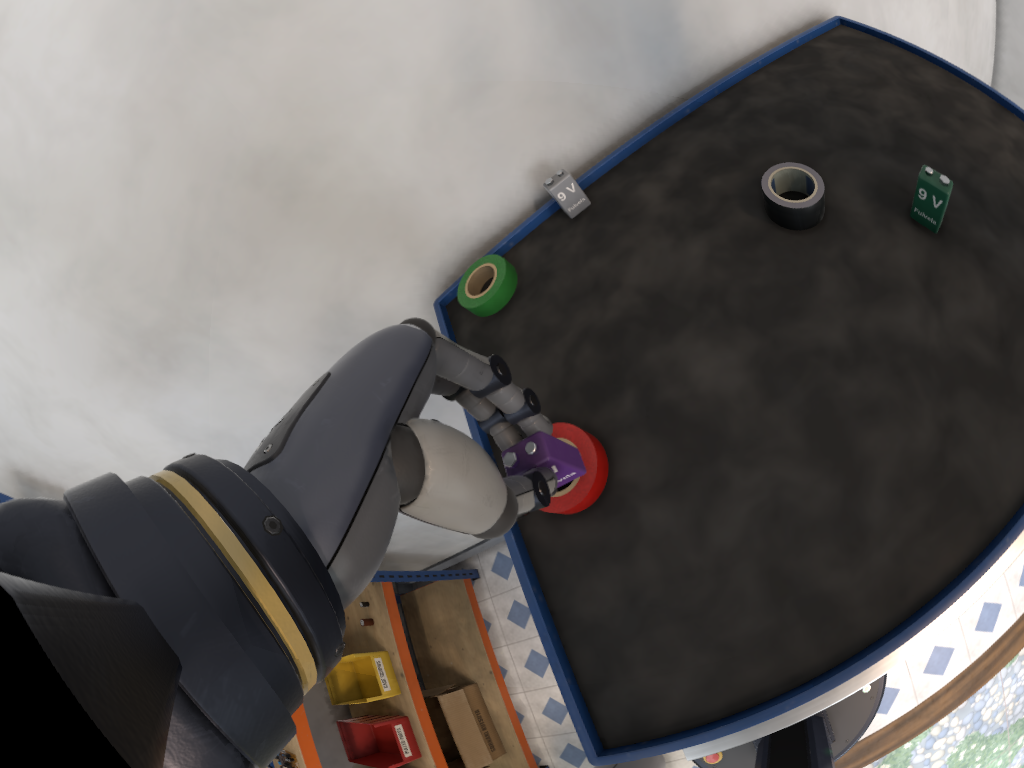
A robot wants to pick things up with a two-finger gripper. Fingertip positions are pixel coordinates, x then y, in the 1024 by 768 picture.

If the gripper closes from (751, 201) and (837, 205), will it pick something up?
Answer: Yes

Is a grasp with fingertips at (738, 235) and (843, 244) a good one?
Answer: No

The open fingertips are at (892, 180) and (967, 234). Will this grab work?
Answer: Yes

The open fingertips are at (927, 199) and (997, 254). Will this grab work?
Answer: No

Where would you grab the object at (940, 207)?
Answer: [[893, 182], [965, 233]]

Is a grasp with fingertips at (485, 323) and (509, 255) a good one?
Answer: Yes

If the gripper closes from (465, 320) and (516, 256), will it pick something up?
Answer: Yes

